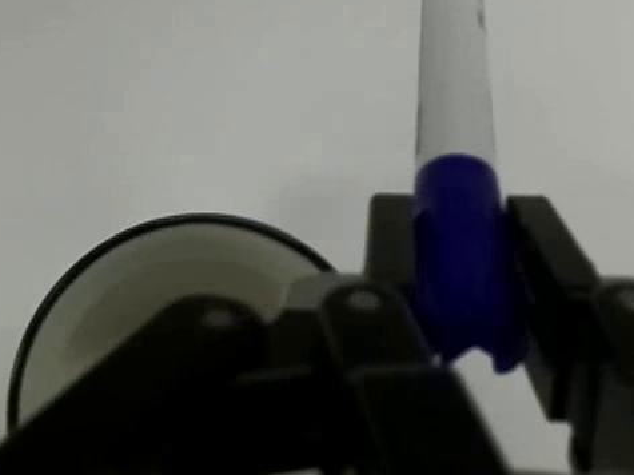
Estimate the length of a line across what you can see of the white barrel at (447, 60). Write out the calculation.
Actual size ≈ 1.5 cm
Edges: (418, 60), (489, 60)
Apparent size = 489 − 418 = 71 px
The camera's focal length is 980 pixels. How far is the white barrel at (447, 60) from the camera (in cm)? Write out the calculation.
Distance = focal length × actual size ÷ apparent size = 980 × 1.5 ÷ 71 = 20.7 cm
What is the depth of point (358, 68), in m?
0.366
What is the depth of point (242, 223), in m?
0.258
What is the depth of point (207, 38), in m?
0.360
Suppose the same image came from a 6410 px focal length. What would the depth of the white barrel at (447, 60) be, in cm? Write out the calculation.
Distance = focal length × actual size ÷ apparent size = 6410 × 1.5 ÷ 71 = 135.4 cm
